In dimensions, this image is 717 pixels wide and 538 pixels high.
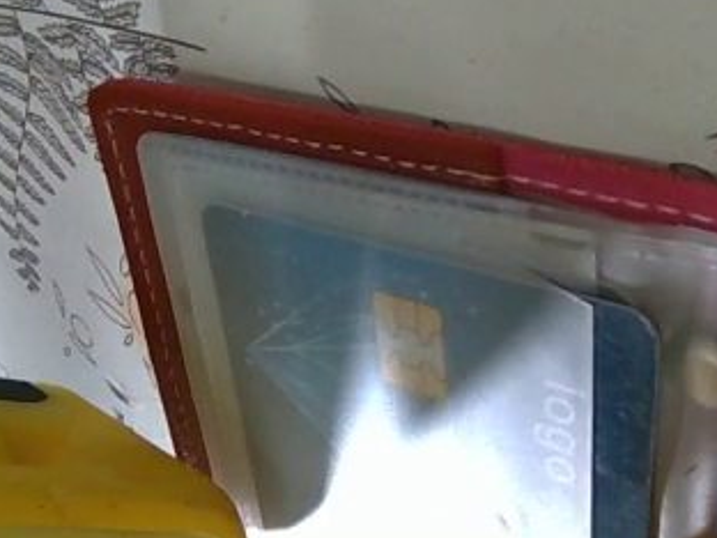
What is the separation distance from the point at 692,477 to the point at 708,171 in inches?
1.10

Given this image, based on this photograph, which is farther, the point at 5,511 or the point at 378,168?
the point at 5,511

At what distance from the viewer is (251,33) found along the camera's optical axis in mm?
102

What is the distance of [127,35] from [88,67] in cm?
1.2

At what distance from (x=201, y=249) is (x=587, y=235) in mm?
56

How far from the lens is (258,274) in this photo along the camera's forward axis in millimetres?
109

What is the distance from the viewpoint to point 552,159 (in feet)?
0.25

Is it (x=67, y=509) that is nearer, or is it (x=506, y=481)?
(x=506, y=481)

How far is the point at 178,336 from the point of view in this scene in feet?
0.42

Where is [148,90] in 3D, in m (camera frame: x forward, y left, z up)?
(0.113, 0.024, 0.021)

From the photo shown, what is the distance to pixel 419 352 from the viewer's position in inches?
3.74

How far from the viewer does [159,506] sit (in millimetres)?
116

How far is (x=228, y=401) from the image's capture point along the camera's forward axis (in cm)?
12.6

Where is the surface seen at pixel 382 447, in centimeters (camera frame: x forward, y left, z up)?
(10.6, -0.3, -2.1)

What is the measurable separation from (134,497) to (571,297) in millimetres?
65

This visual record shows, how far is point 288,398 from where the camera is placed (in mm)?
115

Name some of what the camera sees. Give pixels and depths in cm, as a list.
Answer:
- pocket [421,421]: 9.9 cm
